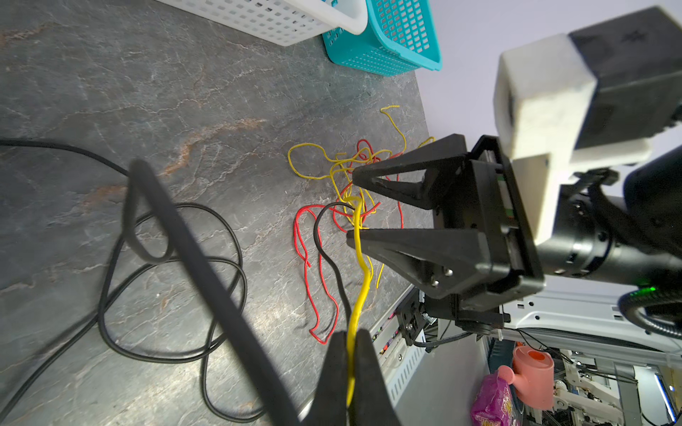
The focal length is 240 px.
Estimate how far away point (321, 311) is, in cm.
30.4
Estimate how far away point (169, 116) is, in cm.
21.1
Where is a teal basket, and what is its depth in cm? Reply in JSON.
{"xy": [394, 48], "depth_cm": 31.8}
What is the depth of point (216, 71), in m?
0.25
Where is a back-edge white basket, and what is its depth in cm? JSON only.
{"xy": [285, 22], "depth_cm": 24.6}
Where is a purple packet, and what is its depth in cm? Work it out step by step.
Location: (491, 409)
Opposite edges: (476, 399), (510, 399)
Size in pixels = 510 - 476 = 34 px
Physical size ≈ 8.2 cm
Distance = focal length * physical size / size in pixels = 240 * 8.2 / 34 = 57.9 cm
